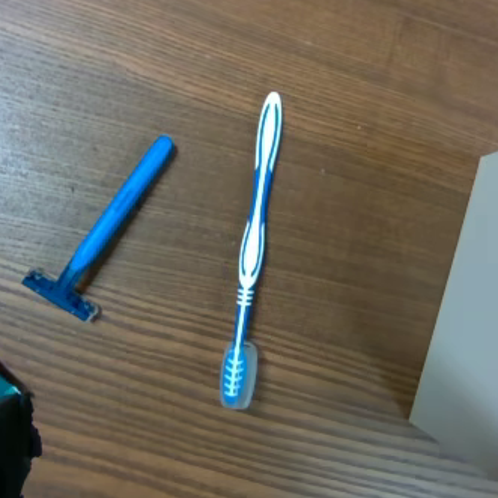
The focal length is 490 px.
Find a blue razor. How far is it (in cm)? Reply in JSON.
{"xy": [57, 291], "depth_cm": 26.3}
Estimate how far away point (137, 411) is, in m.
0.282
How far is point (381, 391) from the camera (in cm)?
31.0
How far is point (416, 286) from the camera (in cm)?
31.7
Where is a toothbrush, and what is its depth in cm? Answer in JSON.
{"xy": [238, 370], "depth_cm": 27.2}
